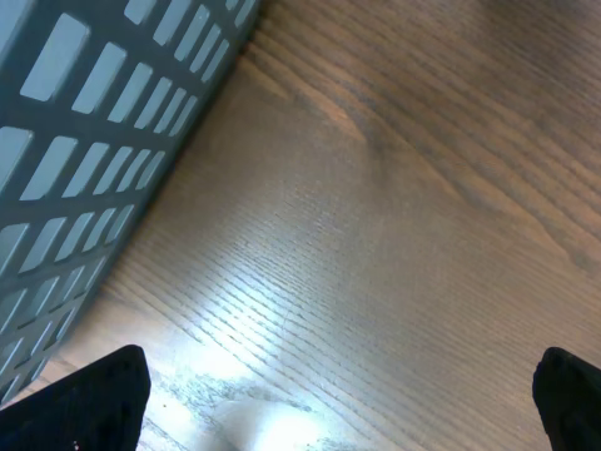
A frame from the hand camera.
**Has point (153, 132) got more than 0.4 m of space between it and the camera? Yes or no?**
No.

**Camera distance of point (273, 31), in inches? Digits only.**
11.0

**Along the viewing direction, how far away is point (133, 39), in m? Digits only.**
0.150

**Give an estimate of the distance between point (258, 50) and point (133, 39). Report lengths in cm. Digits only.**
14.6

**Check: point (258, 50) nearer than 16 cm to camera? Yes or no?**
No.

